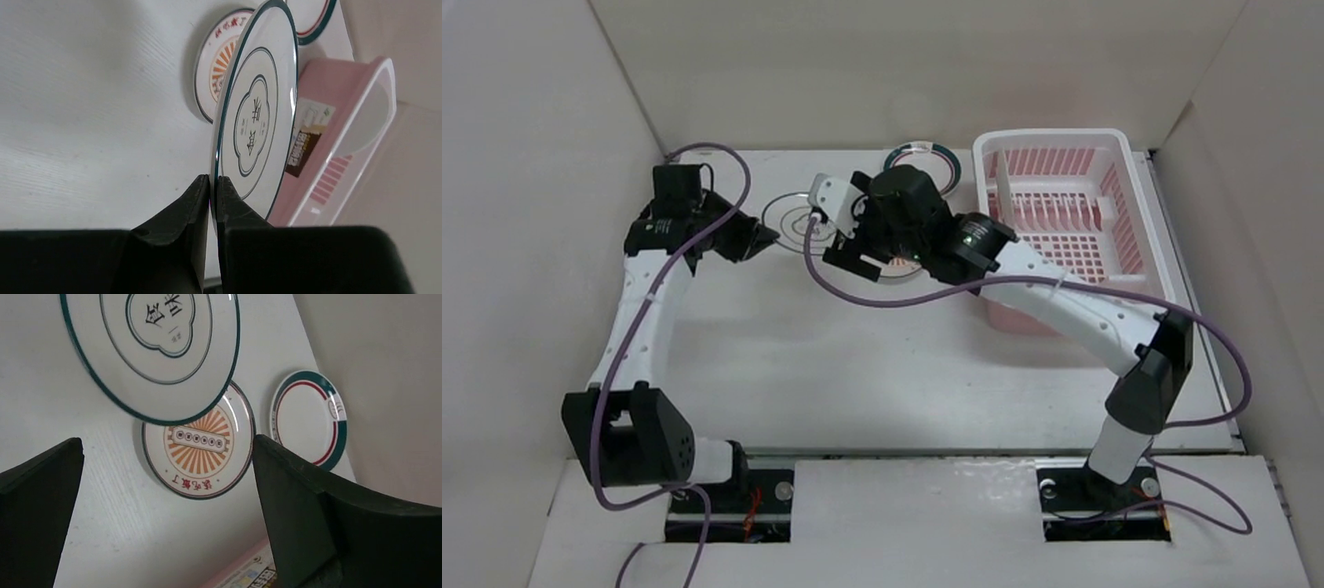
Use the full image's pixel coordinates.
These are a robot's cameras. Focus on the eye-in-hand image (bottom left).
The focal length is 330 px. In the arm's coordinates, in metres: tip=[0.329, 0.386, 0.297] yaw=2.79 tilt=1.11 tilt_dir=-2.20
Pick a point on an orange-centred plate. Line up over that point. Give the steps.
Orange-centred plate: pixel (198, 444)
Going straight down, the gripper lands at: (67, 452)
Error right in the picture ≈ 0.172 m
Error up in the picture ≈ 0.010 m
Picture right, in the arm's axes = (cos(yaw), sin(yaw)) = (cos(2.79), sin(2.79)) = (-0.939, 0.344)
Picture up, in the arm's axes = (-sin(yaw), cos(yaw)) = (-0.344, -0.939)
Move = error right × picture right + error up × picture up = 0.172 × (-0.939, 0.344) + 0.010 × (-0.344, -0.939) = (-0.165, 0.050) m
New position = tip + move = (0.329, 0.386) + (-0.165, 0.050) = (0.164, 0.436) m
Length of the move = √((-0.165)² + 0.050²) = 0.172 m
Lined up to begin with (within 0.02 m)? 0.172 ≥ 0.02, so no
